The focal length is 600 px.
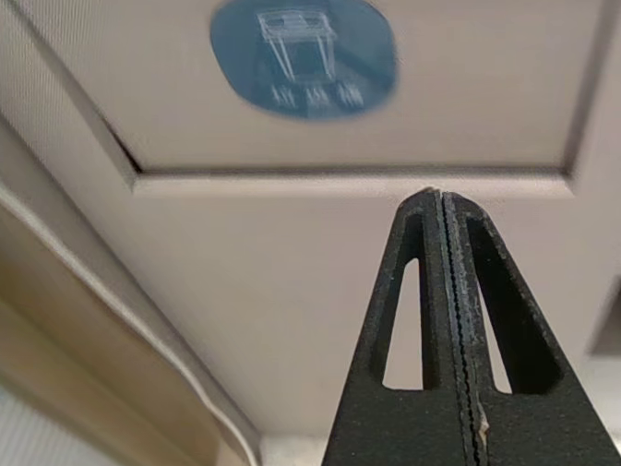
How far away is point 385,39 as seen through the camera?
0.324m

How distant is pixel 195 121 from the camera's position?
1.299 ft

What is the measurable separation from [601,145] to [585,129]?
0.017 meters

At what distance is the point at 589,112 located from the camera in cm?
33.5

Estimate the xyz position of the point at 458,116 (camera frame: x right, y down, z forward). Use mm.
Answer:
(93, -73, 367)

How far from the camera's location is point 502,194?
1.311 ft

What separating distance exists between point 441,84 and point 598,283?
0.789ft

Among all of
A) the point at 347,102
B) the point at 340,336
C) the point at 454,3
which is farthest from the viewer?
the point at 340,336

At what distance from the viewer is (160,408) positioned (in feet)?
2.268

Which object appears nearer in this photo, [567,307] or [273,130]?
[273,130]

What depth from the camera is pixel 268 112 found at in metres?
0.381

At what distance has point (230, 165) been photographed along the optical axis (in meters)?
0.431

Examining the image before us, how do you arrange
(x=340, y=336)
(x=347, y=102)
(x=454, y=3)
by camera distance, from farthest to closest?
(x=340, y=336) > (x=347, y=102) > (x=454, y=3)

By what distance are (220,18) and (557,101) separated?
0.197 metres

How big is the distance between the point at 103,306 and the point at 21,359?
8.5 cm

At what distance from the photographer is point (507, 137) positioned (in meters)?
0.376

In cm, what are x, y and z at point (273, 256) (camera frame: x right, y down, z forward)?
(-2.8, 1.9, 49.2)

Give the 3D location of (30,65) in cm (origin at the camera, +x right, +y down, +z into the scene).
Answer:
(-15.4, -9.3, 35.4)

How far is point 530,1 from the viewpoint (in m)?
0.290

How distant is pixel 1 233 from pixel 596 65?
15.48 inches

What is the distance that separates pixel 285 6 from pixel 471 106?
0.415 ft

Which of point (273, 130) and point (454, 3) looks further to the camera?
point (273, 130)

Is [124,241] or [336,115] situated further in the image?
[124,241]
